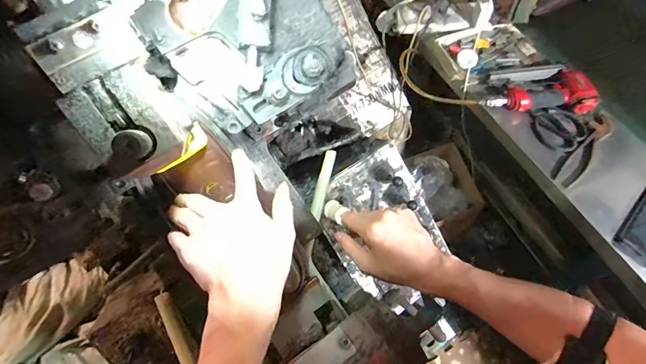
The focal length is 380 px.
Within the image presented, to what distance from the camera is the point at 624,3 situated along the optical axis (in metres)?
1.022

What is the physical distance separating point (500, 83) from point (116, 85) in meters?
0.859

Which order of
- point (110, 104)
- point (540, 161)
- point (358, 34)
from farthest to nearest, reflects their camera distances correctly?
1. point (358, 34)
2. point (540, 161)
3. point (110, 104)

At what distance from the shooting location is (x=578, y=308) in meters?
0.389

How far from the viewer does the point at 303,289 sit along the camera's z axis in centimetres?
44.4

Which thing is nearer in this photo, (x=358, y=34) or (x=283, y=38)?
(x=283, y=38)

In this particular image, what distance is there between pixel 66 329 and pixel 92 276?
35.7 cm

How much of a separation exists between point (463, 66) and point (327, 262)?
573 mm

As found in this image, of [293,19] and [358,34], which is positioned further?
[358,34]

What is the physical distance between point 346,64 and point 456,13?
25.47 inches

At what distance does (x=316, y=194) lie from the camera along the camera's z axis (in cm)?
64.3

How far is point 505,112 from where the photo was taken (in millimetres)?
836

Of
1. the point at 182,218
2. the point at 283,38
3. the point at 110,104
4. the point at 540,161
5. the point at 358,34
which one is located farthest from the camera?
the point at 358,34

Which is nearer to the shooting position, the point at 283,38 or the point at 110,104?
the point at 110,104

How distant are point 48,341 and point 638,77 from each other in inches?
95.28

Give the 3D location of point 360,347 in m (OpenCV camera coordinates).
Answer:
(0.042, 0.182, 0.415)

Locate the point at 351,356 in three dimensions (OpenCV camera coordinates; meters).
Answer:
(0.032, 0.189, 0.412)

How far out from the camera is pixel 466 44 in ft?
3.082

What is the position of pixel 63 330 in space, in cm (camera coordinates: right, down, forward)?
(-103.8, 59.8, 161.7)

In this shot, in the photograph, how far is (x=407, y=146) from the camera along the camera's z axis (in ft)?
5.497

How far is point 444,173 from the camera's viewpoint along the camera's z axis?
122.8 cm

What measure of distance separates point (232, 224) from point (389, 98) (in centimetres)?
80.8

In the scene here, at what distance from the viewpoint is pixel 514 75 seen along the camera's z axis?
34.18 inches
